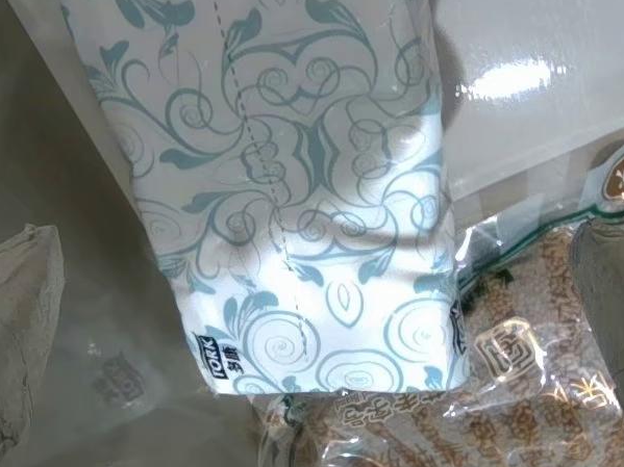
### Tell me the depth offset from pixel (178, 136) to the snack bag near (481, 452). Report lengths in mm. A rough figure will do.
About 59 millimetres.

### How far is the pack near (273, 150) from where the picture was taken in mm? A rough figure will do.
About 209 millimetres.

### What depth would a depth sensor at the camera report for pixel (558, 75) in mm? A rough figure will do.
About 241 millimetres.

